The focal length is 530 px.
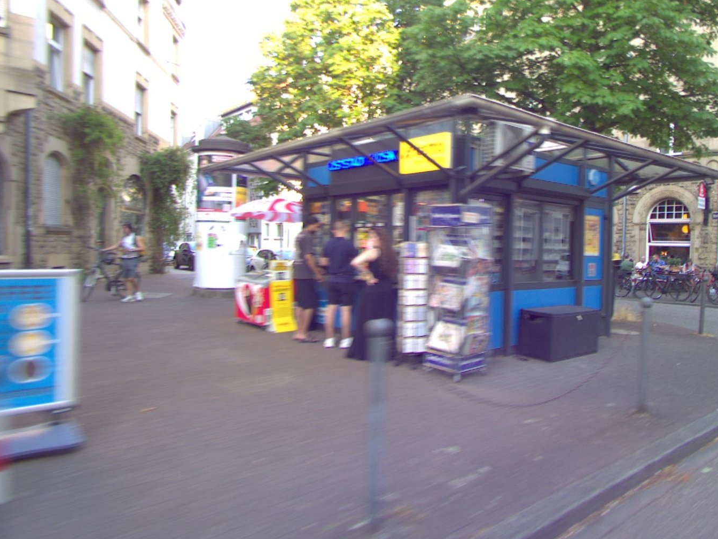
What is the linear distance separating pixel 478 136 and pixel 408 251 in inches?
65.8

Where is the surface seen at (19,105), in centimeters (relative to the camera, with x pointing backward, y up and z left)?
(-1155, 330, 704)

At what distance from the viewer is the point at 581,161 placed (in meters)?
7.69

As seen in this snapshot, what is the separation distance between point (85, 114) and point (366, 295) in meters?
13.5

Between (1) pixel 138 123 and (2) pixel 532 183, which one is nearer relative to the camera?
(2) pixel 532 183

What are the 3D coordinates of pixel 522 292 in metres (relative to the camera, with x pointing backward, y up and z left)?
(-6.98, -0.29, -2.21)

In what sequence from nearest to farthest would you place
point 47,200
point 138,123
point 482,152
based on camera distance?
point 482,152, point 47,200, point 138,123

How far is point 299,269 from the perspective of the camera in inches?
302

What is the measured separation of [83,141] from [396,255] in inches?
559

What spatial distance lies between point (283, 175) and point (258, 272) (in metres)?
1.87

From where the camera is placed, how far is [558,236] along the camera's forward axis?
25.2 feet

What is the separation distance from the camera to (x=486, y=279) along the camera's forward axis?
5564 millimetres

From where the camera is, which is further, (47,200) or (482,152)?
(47,200)

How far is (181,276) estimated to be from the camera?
72.5ft

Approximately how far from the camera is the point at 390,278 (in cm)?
648

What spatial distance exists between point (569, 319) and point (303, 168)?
480cm

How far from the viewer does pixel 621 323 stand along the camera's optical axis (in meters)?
9.67

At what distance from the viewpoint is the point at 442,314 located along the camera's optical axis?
19.0 feet

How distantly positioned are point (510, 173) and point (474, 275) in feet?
5.67

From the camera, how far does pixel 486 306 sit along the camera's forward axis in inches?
221

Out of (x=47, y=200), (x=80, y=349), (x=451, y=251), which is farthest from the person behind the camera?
(x=47, y=200)

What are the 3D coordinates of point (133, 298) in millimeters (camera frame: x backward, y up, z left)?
(-12708, -618, 5158)

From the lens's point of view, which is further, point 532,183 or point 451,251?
point 532,183
